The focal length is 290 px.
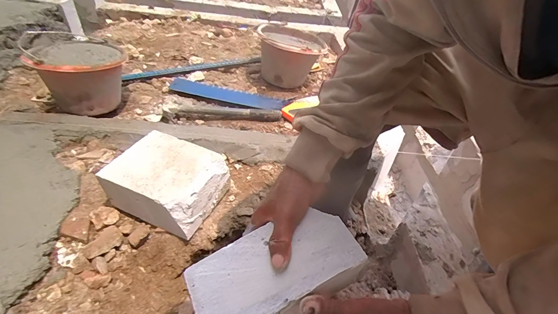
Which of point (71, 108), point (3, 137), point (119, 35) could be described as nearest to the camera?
point (3, 137)

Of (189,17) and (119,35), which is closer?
(119,35)

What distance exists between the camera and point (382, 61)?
0.35 meters

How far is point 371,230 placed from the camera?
0.86m

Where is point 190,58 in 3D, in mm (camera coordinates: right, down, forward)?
(-360, -399, 1190)

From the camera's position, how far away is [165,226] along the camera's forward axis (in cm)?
58.8

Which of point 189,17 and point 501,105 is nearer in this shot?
point 501,105

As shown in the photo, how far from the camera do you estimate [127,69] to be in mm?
1097

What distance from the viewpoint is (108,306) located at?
0.54 metres

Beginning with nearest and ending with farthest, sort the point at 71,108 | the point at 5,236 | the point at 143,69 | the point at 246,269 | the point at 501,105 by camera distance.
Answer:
the point at 246,269 → the point at 501,105 → the point at 5,236 → the point at 71,108 → the point at 143,69

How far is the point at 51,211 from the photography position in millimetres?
606

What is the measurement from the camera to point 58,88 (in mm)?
882

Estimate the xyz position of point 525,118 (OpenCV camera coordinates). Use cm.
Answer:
(36.3, -5.6, 43.1)

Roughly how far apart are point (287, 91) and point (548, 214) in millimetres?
798

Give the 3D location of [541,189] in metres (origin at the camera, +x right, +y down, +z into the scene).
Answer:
(0.433, 0.053, 0.483)

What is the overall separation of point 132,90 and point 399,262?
0.97 m

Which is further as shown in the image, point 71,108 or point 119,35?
point 119,35

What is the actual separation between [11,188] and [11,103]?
800 mm

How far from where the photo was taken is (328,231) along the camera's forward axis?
0.35 meters

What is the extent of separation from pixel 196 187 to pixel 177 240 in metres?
0.13

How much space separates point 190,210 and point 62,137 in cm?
48.5

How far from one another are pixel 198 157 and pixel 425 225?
0.52m

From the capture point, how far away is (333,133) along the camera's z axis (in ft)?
1.21
